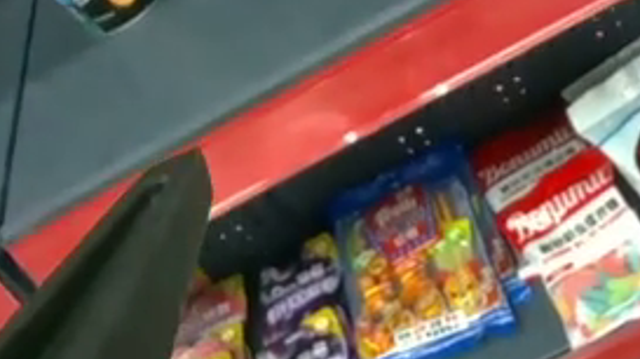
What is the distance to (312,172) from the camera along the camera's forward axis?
87.7 cm

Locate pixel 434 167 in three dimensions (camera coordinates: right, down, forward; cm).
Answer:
(12.7, -1.1, 84.4)

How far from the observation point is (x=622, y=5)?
77.8cm

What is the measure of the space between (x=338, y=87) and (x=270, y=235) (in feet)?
1.774

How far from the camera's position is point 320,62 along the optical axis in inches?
16.05

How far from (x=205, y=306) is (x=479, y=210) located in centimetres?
34.8

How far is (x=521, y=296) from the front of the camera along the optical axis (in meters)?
0.728

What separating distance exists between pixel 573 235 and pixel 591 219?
23mm

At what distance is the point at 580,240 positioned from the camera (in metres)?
0.695

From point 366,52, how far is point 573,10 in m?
0.105

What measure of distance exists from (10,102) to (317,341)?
0.391 meters

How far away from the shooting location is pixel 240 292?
92.2cm

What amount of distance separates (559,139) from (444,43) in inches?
17.30

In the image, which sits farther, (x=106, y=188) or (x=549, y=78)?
(x=549, y=78)

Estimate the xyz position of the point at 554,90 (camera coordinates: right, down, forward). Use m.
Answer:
(0.261, -0.099, 0.840)

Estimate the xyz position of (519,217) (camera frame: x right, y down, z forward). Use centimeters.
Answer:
(19.5, 3.8, 73.8)

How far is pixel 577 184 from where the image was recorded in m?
0.715

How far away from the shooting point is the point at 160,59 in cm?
49.8

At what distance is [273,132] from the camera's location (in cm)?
41.4
